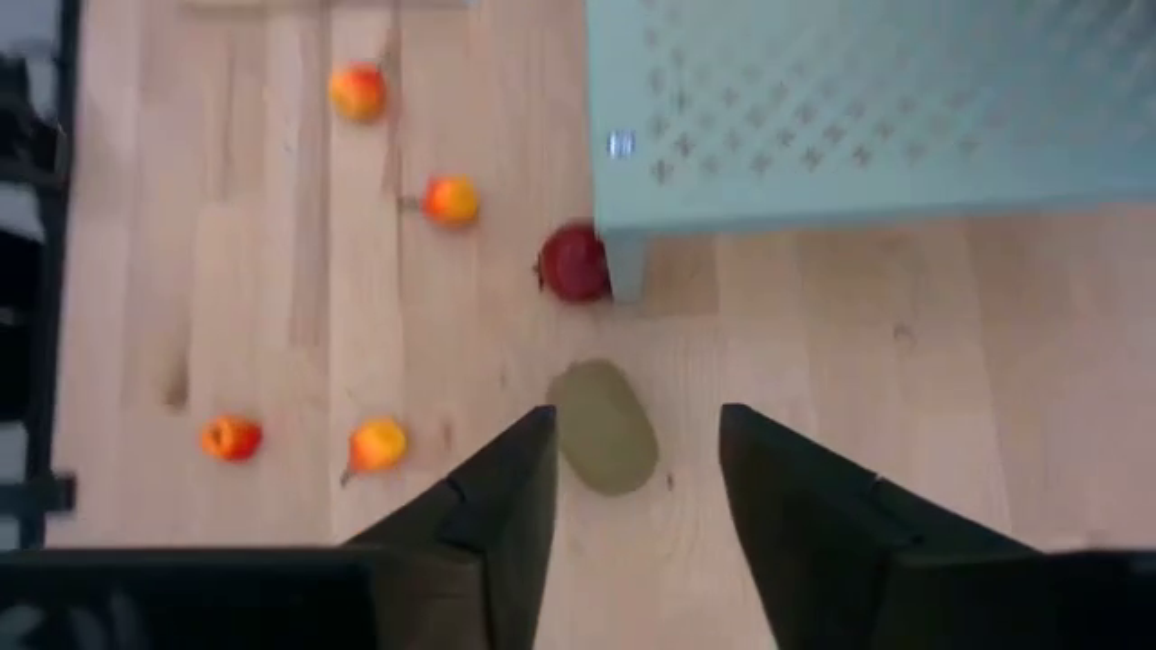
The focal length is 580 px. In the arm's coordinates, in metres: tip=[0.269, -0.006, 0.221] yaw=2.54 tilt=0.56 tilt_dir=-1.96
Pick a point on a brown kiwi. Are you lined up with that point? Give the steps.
Brown kiwi: at (604, 427)
Going straight down, the gripper lands at: (651, 434)
Offset right in the image ~ -0.024 m
Offset up in the image ~ 0.004 m
Image right, in the arm's axes = (cos(yaw), sin(yaw)) = (cos(2.54), sin(2.54)) = (-0.824, 0.566)
Image up, in the arm's axes = (-sin(yaw), cos(yaw)) = (-0.566, -0.824)
Move = offset right * image right + offset up * image up = -0.024 * (-0.824, 0.566) + 0.004 * (-0.566, -0.824) = (0.018, -0.017) m
New position = tip + move = (0.269, -0.006) + (0.018, -0.017) = (0.287, -0.023) m
Distance to move = sqrt(0.018**2 + (-0.017)**2) = 0.025 m
Lined up (within 0.02 m)? 0.025 >= 0.02, so no
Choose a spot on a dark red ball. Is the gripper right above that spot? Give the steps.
Dark red ball: at (577, 264)
Going straight down, the gripper lands at: (651, 434)
Offset right in the image ~ -0.038 m
Offset up in the image ~ 0.089 m
Image right, in the arm's axes = (cos(yaw), sin(yaw)) = (cos(2.54), sin(2.54)) = (-0.824, 0.566)
Image up, in the arm's axes = (-sin(yaw), cos(yaw)) = (-0.566, -0.824)
Move = offset right * image right + offset up * image up = -0.038 * (-0.824, 0.566) + 0.089 * (-0.566, -0.824) = (-0.019, -0.095) m
New position = tip + move = (0.269, -0.006) + (-0.019, -0.095) = (0.250, -0.101) m
Distance to move = sqrt((-0.019)**2 + (-0.095)**2) = 0.097 m
Lined up (within 0.02 m)? 0.097 >= 0.02, so no
